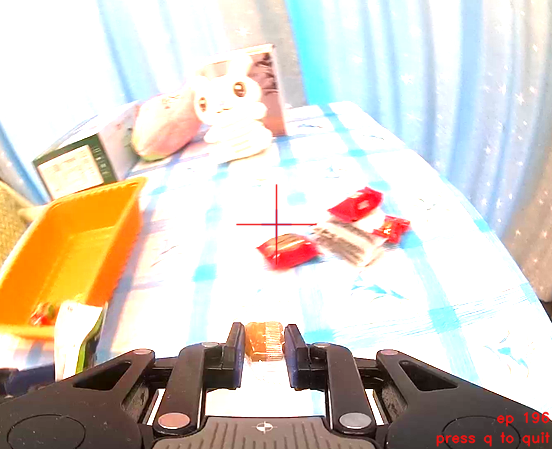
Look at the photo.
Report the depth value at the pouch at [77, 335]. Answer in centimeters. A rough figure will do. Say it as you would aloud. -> seventeen centimetres
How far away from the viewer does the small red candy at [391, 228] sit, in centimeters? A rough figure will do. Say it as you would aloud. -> thirty-three centimetres
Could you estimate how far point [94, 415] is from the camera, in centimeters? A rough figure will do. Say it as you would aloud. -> five centimetres
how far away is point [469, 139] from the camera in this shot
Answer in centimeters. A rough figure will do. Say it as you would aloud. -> seventy-four centimetres
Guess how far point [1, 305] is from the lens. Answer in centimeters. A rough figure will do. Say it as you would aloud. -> twenty-nine centimetres
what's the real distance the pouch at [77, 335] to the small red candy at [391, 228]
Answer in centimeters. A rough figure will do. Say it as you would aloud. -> thirty-two centimetres
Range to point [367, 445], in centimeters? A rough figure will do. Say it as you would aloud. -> five centimetres
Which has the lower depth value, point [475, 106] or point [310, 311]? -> point [310, 311]
